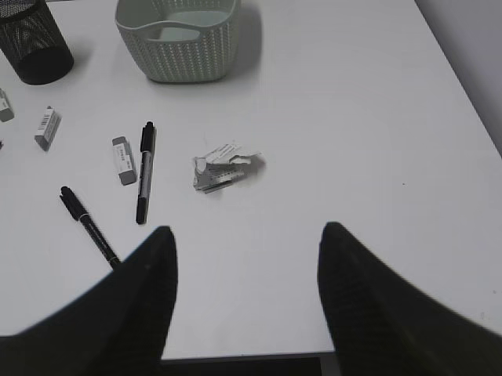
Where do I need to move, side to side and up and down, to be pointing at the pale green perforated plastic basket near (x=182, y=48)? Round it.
0.07 m left, 0.02 m up
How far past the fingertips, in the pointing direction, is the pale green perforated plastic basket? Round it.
0.38 m
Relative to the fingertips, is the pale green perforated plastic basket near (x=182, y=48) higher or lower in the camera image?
higher
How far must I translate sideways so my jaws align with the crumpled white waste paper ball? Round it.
0.02 m left
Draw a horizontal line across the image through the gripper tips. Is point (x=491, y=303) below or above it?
below
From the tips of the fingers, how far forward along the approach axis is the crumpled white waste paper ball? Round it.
0.28 m
